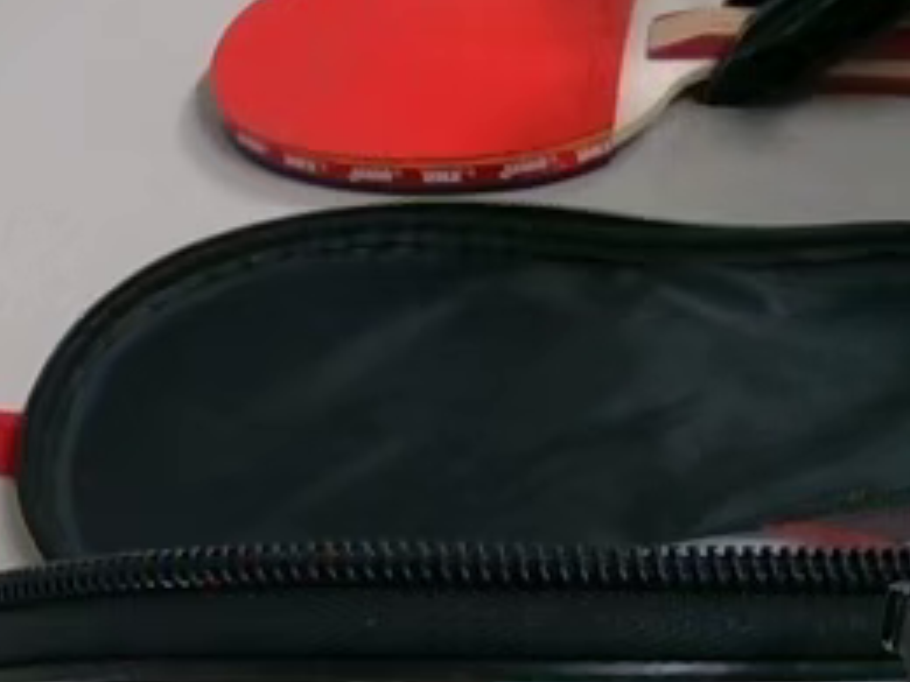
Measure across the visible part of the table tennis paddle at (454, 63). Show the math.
True size: about 16.4 cm
Edges: (212, 82), (728, 42)
Size in the image = sqrt((728 - 212)^2 + (82 - 42)^2) = 518 px
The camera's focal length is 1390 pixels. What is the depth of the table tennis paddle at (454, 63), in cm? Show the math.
Distance = focal length * true size / size in the image = 1390 * 16.4 / 518 = 44.0 cm
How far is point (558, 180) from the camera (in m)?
0.41
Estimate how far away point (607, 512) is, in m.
0.31
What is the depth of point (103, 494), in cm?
32.4
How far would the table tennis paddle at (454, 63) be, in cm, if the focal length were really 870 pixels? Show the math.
Distance = focal length * true size / size in the image = 870 * 16.4 / 518 = 27.5 cm
